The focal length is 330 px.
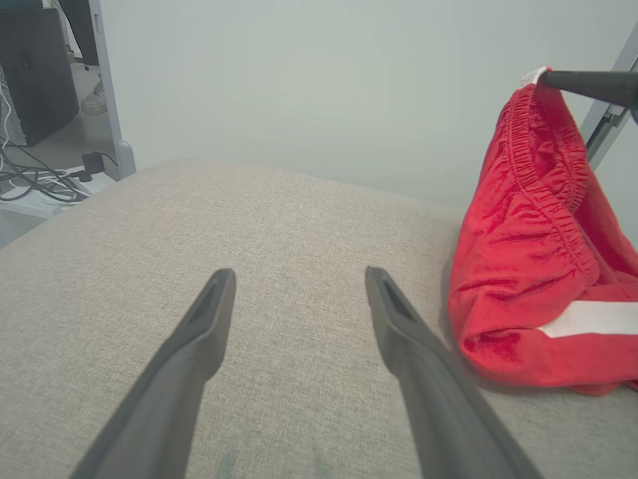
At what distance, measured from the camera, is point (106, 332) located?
0.701 feet

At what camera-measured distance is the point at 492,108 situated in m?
0.629

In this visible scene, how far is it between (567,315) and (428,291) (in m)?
0.097

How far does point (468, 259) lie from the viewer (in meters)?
0.245

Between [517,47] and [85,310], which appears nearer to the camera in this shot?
[85,310]

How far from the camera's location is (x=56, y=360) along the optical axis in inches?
7.64

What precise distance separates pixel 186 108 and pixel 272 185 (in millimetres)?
462

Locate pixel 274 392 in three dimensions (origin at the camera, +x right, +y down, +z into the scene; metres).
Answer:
(-0.027, 0.091, 0.198)

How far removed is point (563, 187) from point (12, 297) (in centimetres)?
42.5

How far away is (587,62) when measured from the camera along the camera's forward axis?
22.12 inches

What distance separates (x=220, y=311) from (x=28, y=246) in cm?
30.5

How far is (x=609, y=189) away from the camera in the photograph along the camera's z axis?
66.7cm

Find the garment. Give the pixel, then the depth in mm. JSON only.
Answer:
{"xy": [553, 293], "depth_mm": 222}

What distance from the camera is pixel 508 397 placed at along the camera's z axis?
21.4 centimetres

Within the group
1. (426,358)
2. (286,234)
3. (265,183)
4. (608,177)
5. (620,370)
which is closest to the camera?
(426,358)

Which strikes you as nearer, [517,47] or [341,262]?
[341,262]

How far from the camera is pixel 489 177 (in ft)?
0.918

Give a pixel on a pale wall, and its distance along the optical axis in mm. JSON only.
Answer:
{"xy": [347, 86], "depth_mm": 655}

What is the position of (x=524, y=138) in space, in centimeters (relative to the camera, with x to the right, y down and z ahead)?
(16.8, -8.3, 27.2)
